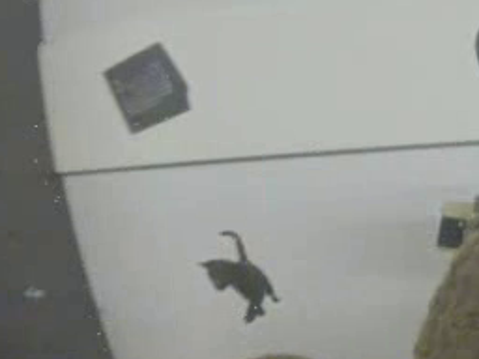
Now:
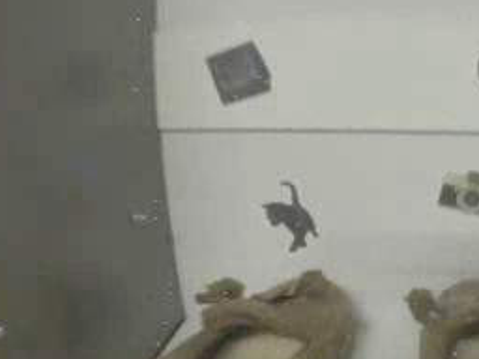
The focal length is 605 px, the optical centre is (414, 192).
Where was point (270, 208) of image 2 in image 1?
[211, 267]
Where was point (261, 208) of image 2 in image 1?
[199, 268]
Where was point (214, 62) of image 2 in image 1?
[114, 77]
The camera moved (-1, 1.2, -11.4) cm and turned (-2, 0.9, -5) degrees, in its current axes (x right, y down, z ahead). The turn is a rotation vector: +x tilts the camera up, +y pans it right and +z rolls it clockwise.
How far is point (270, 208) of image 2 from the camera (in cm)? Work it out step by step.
In image 1: (211, 267)
Lens distortion: too large to triangulate
Estimated depth ≈ 39.2 cm
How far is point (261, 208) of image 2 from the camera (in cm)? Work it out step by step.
In image 1: (199, 268)
Lens distortion: too large to triangulate
Estimated depth ≈ 39.2 cm
